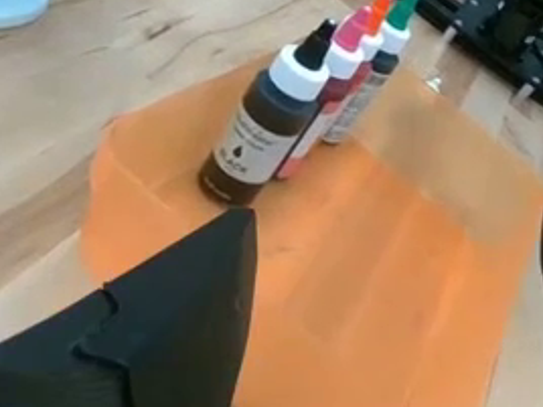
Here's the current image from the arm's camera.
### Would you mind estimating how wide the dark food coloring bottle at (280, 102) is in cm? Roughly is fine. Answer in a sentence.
Side to side, the width of the dark food coloring bottle at (280, 102) is about 3 centimeters.

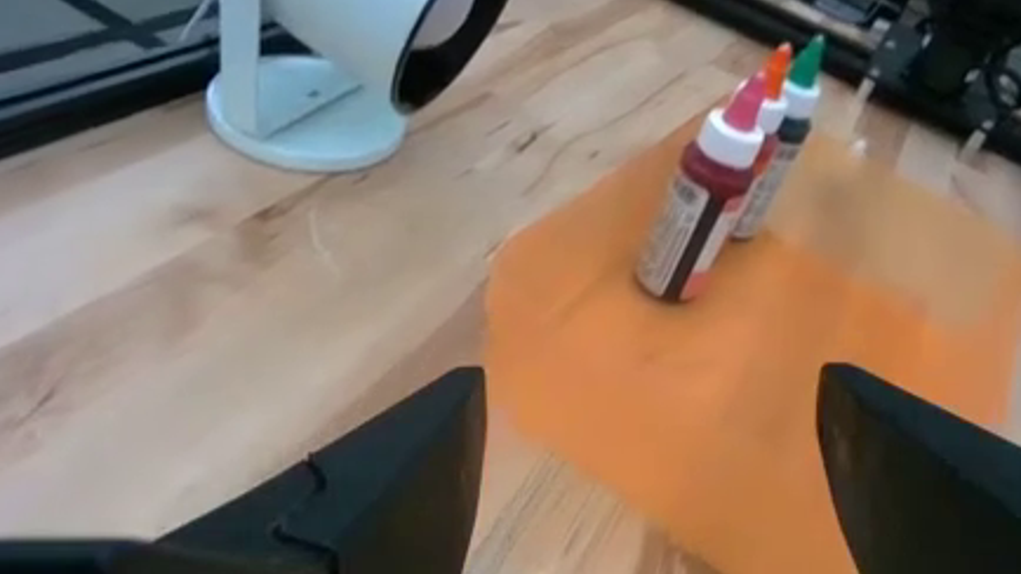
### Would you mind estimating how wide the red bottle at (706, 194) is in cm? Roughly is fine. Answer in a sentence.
Side to side, the width of the red bottle at (706, 194) is about 3 centimeters.

